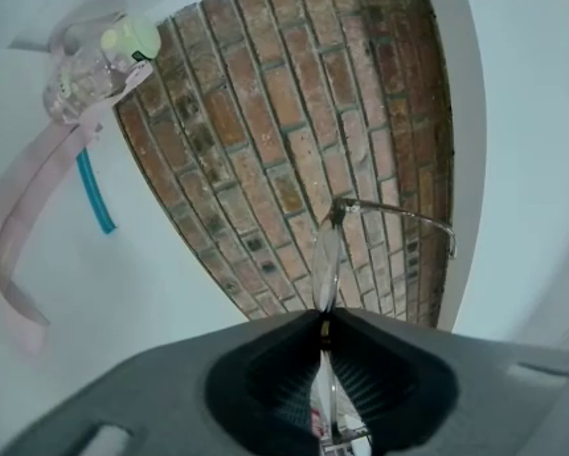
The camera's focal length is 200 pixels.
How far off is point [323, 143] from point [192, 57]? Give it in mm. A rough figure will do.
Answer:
303
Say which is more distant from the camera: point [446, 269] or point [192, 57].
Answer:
point [446, 269]
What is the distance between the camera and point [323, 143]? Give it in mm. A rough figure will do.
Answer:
378
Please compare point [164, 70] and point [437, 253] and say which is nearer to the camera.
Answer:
point [164, 70]
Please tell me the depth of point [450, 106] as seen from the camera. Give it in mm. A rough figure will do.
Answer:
328
